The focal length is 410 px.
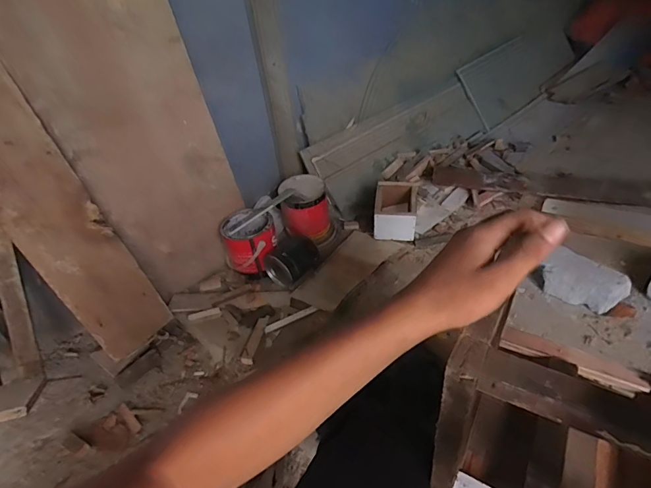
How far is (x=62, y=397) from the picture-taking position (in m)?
1.033

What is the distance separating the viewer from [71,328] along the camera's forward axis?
1.178 meters

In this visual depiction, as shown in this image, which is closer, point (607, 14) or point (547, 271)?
point (547, 271)

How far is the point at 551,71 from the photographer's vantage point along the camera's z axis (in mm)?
2099

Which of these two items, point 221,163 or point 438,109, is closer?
point 221,163

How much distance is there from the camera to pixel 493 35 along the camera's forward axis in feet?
6.053

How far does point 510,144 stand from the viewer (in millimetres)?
1651

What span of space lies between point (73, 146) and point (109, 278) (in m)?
0.320

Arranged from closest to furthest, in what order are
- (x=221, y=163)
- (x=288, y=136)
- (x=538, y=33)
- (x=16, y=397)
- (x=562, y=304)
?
(x=16, y=397), (x=562, y=304), (x=221, y=163), (x=288, y=136), (x=538, y=33)

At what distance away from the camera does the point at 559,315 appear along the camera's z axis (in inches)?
39.31

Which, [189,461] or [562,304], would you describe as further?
[562,304]

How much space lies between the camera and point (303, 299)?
3.787 ft

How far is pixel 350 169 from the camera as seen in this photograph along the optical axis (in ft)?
4.725

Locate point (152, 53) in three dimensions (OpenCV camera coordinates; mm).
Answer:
(-424, -467, 1010)

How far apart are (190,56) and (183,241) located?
0.499 meters

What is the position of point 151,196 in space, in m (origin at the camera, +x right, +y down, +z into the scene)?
(-0.456, -0.125, 1.082)

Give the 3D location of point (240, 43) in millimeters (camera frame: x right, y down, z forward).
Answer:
(-249, -586, 1205)

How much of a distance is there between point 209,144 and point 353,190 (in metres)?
0.519

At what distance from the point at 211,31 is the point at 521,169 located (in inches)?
46.17

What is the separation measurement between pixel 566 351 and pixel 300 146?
3.492ft

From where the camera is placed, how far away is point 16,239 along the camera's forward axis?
2.903 ft

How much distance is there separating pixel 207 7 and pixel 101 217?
0.620 meters

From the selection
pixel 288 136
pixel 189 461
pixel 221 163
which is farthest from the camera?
pixel 288 136
